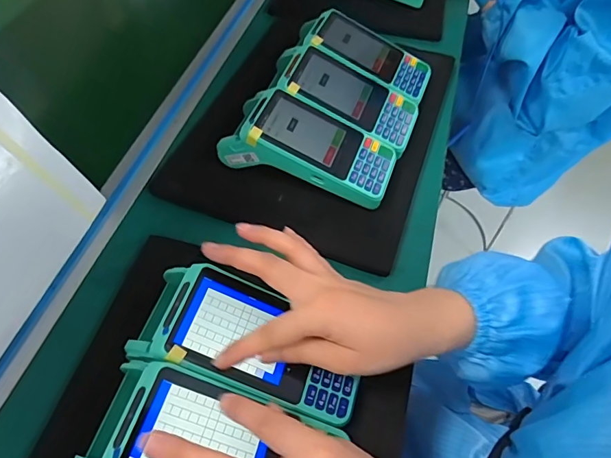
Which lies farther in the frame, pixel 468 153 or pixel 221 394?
pixel 468 153

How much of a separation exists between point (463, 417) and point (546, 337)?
6.76 inches

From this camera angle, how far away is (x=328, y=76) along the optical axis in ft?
1.551

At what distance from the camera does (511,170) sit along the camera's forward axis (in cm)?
80.6

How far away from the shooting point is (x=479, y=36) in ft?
2.432

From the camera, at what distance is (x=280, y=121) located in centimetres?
43.2

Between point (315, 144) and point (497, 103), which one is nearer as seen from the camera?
point (315, 144)

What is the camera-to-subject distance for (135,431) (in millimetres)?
266

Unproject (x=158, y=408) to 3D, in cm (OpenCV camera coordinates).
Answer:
(-9.2, 11.3, 27.7)

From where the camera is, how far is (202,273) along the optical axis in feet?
1.078

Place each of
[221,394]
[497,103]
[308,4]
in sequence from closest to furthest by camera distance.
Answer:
[221,394], [308,4], [497,103]

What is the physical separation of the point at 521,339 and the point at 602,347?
47 mm

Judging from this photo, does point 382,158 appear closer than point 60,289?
No

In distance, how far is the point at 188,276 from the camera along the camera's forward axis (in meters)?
0.328

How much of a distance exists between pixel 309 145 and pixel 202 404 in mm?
250

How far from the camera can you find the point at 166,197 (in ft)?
1.462

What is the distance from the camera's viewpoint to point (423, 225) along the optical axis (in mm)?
459

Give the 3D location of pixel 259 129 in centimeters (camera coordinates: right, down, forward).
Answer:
(-4.3, -9.2, 41.3)

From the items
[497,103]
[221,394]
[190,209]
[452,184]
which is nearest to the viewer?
[221,394]

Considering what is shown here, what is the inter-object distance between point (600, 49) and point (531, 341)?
18.02 inches

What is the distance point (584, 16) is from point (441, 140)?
27.7 centimetres

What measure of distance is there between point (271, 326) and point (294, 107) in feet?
0.785

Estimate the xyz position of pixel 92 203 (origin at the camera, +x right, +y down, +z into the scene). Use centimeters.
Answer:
(-20.7, -2.5, 42.8)
